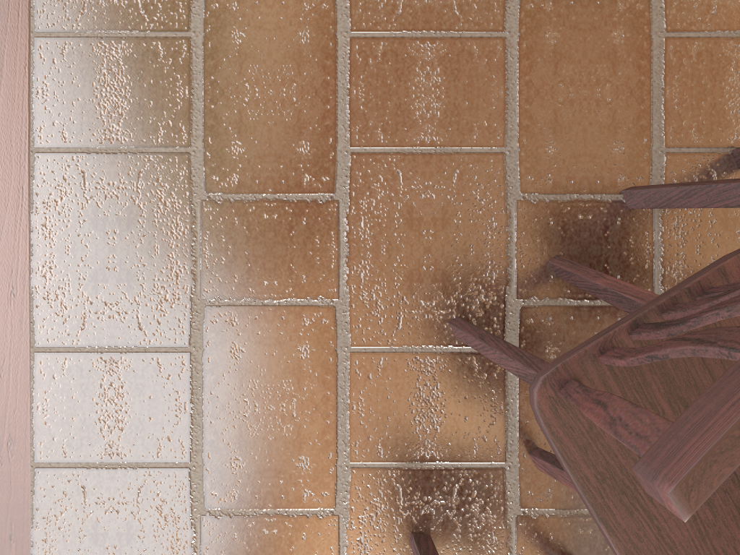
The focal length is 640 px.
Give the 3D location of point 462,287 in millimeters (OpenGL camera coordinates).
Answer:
(239, -27, -1666)

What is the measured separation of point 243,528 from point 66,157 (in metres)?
1.07

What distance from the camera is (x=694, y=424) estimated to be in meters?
0.37

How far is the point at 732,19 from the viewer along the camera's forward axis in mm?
1665

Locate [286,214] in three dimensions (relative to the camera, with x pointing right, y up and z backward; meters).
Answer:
(-0.22, 0.16, -1.67)

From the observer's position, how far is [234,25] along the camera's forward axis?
1666 millimetres

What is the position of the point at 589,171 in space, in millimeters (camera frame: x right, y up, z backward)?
(570, 275, -1666)

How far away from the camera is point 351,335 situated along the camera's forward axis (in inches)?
65.6

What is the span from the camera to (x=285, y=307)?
5.46 ft

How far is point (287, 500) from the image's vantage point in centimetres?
167

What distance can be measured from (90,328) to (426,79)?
108 cm

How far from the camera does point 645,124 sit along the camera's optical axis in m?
1.67

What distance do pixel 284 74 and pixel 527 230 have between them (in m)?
0.75

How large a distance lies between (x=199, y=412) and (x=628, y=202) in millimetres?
1237

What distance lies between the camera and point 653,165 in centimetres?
167

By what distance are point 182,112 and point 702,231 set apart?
139cm

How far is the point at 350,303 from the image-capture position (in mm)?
1666

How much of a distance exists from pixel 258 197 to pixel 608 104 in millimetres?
943
